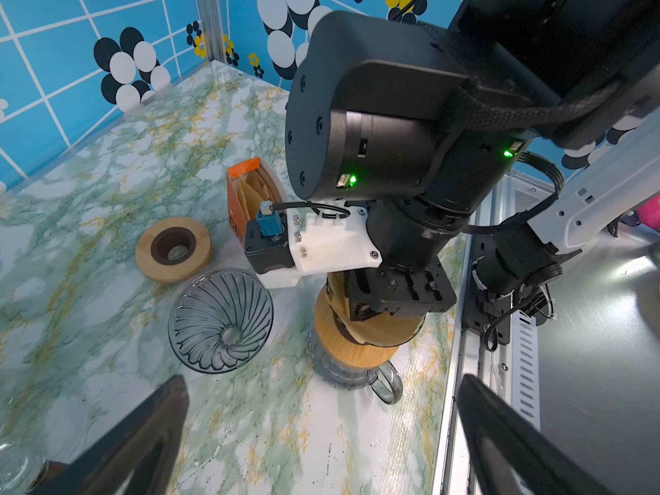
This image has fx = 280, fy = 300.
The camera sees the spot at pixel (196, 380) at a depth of 349 millimetres.
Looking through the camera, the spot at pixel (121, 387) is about 331 millimetres away.
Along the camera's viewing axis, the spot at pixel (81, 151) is 476 millimetres out.
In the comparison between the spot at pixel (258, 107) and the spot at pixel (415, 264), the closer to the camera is the spot at pixel (415, 264).
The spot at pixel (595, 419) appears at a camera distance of 410 millimetres.
